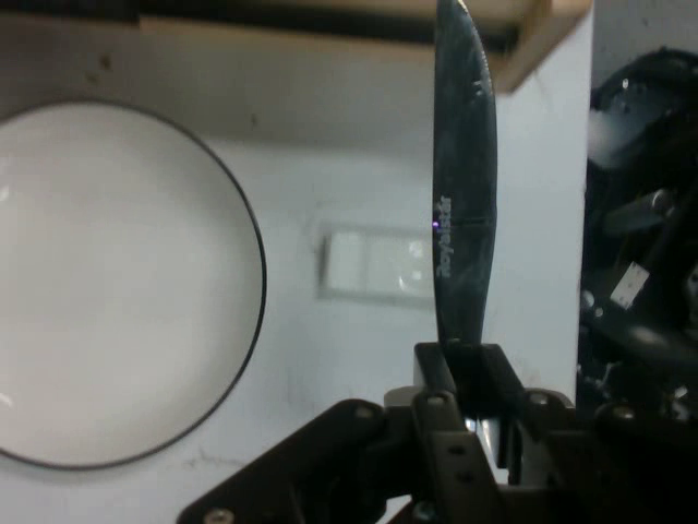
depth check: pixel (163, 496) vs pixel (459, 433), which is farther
pixel (163, 496)
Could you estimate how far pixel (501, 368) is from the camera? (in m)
0.161
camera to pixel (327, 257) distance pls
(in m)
0.347
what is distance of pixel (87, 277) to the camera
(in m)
0.345
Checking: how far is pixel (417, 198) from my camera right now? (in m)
0.361
